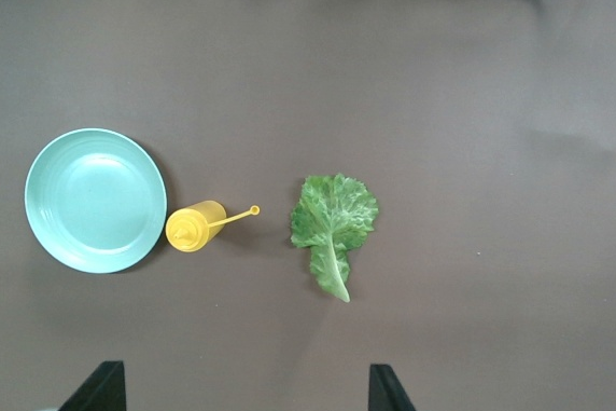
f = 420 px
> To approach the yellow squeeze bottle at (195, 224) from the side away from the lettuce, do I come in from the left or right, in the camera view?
left
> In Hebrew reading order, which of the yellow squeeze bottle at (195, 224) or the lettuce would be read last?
the yellow squeeze bottle
